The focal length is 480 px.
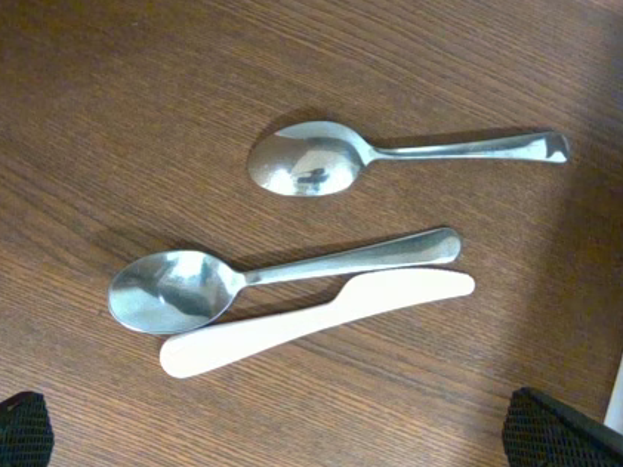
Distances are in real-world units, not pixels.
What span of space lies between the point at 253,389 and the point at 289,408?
0.02 m

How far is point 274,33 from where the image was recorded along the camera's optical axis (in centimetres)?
28.5

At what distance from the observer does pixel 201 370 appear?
24.7 cm

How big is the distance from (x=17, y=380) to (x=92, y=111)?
14.9cm

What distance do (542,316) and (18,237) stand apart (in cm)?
29.4

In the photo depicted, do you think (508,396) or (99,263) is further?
(508,396)

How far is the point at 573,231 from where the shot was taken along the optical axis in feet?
0.96

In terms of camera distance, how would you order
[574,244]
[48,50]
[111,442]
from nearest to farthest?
1. [111,442]
2. [48,50]
3. [574,244]

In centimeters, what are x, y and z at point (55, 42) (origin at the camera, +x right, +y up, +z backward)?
(-14.5, 10.9, -26.5)

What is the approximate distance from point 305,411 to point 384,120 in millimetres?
171

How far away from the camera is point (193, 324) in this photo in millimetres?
238

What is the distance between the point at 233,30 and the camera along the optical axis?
0.28 meters

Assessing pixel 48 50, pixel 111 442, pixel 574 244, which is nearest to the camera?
pixel 111 442

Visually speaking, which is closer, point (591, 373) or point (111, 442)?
point (111, 442)

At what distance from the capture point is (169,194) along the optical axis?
0.26 m

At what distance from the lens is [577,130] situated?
304 mm

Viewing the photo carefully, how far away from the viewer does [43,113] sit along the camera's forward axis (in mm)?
257

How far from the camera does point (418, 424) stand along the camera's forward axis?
0.860 ft

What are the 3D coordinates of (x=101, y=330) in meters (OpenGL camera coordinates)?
(-0.111, -0.051, -0.245)

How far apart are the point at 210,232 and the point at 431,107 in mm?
150

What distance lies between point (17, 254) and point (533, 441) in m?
0.25

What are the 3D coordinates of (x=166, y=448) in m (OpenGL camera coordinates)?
(-0.075, -0.112, -0.241)

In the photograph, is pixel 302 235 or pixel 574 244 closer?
pixel 302 235
